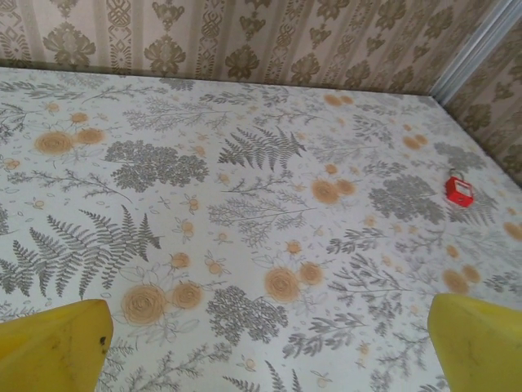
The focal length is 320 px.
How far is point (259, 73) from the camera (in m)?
0.63
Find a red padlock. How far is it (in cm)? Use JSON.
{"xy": [459, 191], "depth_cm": 55.0}
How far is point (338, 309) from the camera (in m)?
0.36
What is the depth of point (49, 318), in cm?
7.9
